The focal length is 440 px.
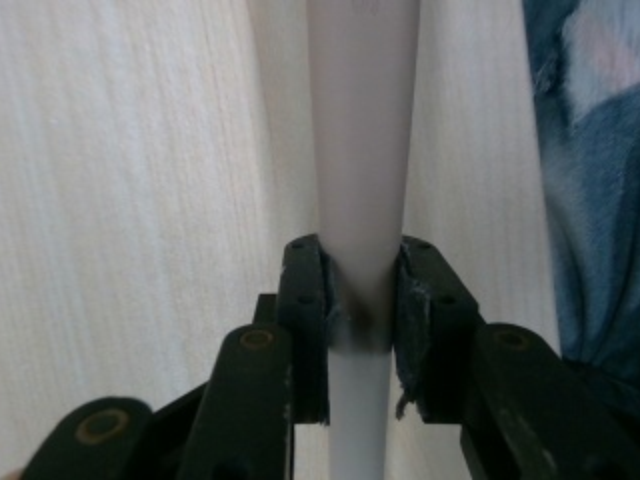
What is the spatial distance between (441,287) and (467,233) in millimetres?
52

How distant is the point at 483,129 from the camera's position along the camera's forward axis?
0.121m

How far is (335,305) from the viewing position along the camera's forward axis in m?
0.092

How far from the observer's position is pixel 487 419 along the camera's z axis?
0.221 feet

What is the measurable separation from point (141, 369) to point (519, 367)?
114 mm

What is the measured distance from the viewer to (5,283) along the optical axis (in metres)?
0.132

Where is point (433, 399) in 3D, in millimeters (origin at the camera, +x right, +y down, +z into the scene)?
(20, 29, 78)

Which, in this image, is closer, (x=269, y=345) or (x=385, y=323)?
(x=269, y=345)

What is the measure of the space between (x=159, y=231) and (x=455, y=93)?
0.305 ft

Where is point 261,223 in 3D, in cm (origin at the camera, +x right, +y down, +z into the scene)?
(-1.7, -0.5, 12.7)

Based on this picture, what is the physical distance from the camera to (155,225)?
0.127 metres

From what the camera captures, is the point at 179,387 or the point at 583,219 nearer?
the point at 179,387

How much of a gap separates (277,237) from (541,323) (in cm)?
8.3

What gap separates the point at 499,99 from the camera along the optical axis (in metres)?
0.120

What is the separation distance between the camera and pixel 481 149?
0.401 feet

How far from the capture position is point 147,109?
122 mm

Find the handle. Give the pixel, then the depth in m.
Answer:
(363, 151), 0.078 m

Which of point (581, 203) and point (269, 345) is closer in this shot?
point (269, 345)
